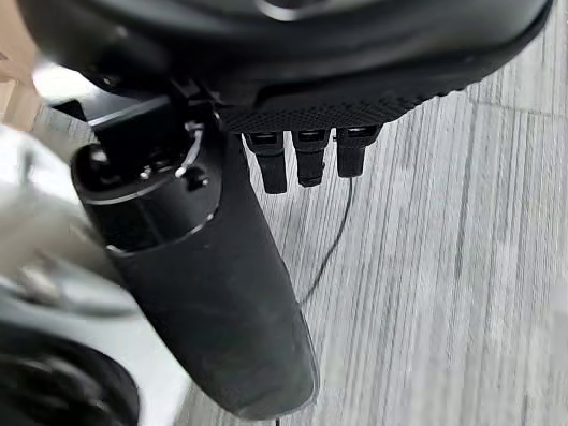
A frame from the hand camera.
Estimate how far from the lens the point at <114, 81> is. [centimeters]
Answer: About 5.9 centimeters.
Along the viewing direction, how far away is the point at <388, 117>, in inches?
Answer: About 3.1 inches.
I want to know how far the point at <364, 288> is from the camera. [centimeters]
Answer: About 62.0 centimeters.
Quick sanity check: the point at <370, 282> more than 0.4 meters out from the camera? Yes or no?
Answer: Yes.
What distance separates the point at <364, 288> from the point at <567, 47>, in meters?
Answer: About 0.660 meters.
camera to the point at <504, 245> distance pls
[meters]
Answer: About 0.630 meters.
